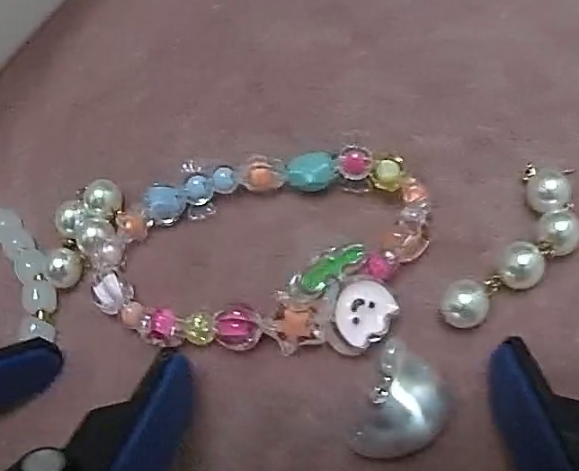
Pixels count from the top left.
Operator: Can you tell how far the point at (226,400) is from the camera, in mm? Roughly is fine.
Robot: 121 mm
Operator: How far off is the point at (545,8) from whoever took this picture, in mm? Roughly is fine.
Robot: 161 mm
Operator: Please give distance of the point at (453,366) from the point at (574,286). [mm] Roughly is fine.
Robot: 35 mm
